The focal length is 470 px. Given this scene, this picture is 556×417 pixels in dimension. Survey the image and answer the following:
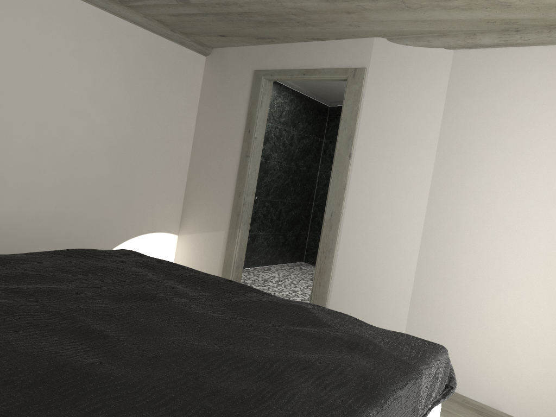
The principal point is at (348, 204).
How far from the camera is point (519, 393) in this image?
11.2 ft

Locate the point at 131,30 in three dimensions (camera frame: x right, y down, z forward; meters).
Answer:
(-2.18, -1.75, 4.76)

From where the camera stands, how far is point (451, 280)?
377cm

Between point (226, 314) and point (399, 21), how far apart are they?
8.89 ft

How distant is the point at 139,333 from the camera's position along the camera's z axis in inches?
66.4

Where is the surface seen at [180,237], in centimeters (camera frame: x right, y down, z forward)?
(-203, 39, 572)

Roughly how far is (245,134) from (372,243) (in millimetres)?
1988

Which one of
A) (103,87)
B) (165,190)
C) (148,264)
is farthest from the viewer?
(165,190)

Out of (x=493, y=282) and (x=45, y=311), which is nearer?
(x=45, y=311)

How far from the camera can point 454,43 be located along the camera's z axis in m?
3.83

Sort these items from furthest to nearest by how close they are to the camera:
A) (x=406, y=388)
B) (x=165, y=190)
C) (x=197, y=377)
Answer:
(x=165, y=190)
(x=406, y=388)
(x=197, y=377)

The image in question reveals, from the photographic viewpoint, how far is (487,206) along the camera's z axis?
143 inches

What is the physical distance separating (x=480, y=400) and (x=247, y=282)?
354 centimetres

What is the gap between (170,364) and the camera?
1479 mm

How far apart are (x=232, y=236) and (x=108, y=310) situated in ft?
10.9

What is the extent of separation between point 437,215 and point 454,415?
1.49m

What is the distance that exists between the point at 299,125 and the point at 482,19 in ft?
15.0

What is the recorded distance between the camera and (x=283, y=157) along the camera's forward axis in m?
7.40

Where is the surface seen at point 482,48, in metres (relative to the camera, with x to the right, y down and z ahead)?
(1.05, -1.24, 3.75)

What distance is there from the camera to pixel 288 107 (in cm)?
730

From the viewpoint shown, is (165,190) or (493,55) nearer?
(493,55)

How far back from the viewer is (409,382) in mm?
1701

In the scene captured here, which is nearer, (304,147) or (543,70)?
(543,70)
